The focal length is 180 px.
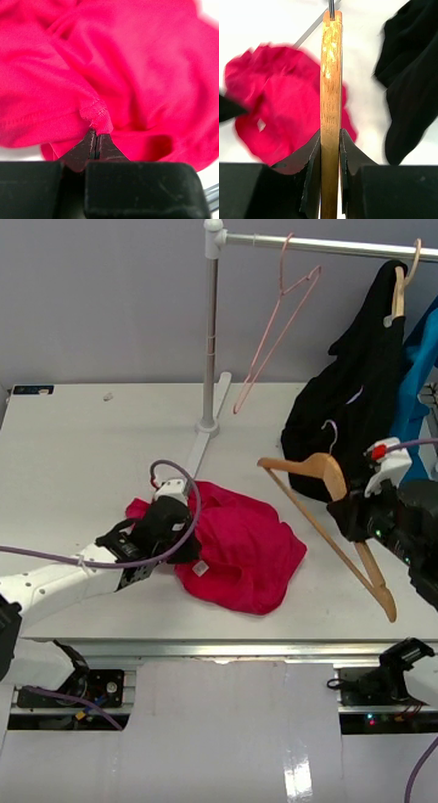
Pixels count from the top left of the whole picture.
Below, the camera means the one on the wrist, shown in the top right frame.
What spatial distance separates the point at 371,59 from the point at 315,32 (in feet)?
0.585

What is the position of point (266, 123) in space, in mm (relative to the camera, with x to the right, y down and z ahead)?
(-138, 31, 409)

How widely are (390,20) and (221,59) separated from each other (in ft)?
1.588

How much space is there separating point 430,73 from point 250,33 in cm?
54.6

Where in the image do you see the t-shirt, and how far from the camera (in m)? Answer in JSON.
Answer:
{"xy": [281, 105], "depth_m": 0.377}

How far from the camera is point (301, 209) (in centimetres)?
6.7

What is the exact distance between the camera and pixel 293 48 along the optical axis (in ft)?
1.492

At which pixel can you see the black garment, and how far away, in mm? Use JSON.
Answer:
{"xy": [431, 68], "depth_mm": 147}

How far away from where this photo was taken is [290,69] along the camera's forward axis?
17.23 inches

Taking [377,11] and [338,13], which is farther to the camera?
[377,11]

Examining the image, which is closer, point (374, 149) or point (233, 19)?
point (374, 149)

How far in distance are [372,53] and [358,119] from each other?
175 mm

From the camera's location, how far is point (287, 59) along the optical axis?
1.503 ft

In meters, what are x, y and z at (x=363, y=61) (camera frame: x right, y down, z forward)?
(0.087, -0.119, 0.442)

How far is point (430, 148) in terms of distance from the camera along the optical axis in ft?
1.157

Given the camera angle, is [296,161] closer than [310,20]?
Yes

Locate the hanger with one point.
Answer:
[331, 68]

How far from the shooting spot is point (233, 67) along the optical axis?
0.471 m

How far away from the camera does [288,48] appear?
0.456 m

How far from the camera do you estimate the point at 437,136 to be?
356 mm
